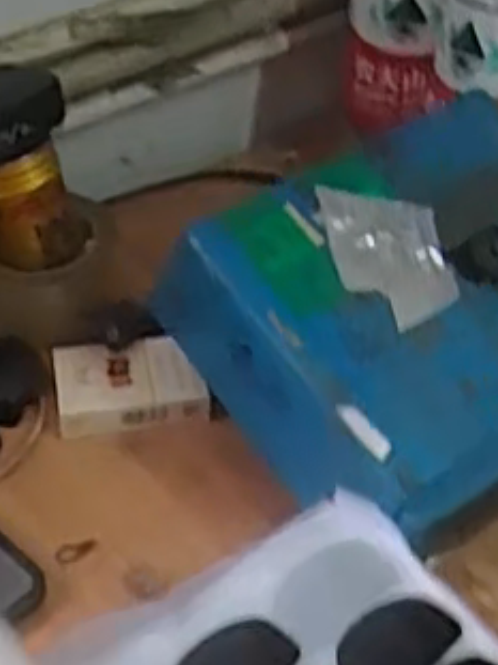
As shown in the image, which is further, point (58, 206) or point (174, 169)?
point (174, 169)

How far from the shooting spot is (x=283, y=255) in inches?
24.67

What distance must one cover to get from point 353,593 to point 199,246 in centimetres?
20.7

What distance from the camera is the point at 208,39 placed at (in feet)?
2.764

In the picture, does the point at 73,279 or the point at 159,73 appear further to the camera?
the point at 159,73

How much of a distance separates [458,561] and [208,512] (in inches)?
5.24

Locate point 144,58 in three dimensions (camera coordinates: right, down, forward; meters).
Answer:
(-0.071, -0.185, 0.802)

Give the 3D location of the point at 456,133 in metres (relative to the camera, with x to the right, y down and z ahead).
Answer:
(0.115, -0.112, 0.681)

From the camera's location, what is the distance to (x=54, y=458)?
680mm

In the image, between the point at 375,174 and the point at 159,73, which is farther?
the point at 159,73

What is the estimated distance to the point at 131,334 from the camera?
742 millimetres

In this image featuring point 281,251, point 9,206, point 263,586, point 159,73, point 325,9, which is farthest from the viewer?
point 325,9

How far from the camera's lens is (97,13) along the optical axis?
75.9cm

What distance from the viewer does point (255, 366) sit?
61.4 centimetres

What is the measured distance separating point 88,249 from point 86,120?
0.344 ft

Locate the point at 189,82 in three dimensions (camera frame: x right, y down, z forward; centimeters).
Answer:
(-4.3, -17.7, 84.5)

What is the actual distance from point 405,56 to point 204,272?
0.952 ft

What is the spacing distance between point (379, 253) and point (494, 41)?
0.204m

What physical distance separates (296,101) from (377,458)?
17.08 inches

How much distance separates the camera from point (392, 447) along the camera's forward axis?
0.583 meters

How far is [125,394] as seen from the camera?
0.705 meters

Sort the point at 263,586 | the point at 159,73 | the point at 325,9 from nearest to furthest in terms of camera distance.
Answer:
the point at 263,586, the point at 159,73, the point at 325,9

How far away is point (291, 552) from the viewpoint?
1.674ft
